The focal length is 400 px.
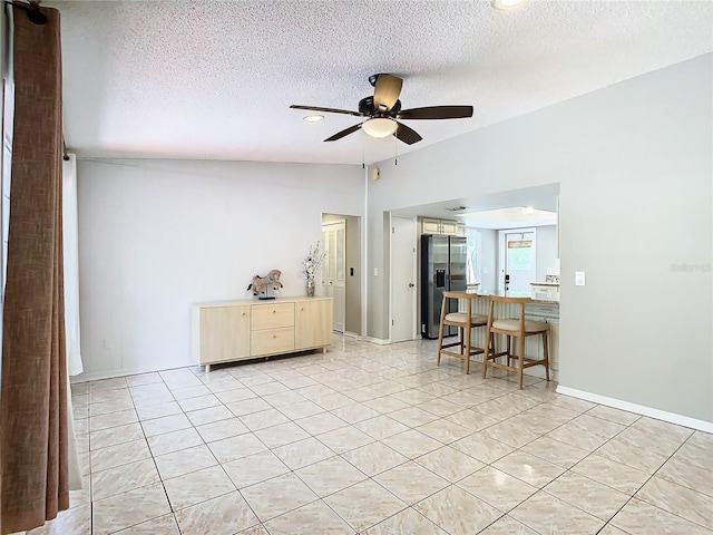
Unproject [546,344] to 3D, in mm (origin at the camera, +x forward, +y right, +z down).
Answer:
(4262, 2000, 815)

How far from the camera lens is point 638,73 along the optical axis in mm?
3238

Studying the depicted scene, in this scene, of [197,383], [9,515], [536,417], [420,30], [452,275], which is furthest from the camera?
[452,275]

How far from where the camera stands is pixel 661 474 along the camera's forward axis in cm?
243

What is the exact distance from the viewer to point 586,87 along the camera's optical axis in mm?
3469

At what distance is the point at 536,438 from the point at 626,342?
51.3 inches

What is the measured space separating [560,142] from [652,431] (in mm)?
2587

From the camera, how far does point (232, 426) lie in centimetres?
316

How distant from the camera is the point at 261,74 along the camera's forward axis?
266 centimetres

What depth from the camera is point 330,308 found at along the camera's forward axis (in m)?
5.65

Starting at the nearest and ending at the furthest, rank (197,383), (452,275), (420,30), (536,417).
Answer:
(420,30), (536,417), (197,383), (452,275)

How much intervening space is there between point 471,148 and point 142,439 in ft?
14.1

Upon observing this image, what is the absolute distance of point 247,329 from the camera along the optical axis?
195 inches

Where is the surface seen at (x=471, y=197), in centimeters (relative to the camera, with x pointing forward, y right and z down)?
(480, 137, -83)

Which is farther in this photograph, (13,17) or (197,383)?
(197,383)

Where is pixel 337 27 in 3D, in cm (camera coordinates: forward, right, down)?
(221, -11, -131)

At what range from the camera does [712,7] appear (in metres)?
2.27

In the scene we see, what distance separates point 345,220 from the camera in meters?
6.87

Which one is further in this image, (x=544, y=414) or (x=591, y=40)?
(x=544, y=414)

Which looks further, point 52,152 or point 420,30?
point 420,30

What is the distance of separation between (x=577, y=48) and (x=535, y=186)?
1609 millimetres

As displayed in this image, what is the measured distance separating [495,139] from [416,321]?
3.24 metres

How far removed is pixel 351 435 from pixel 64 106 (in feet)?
10.2
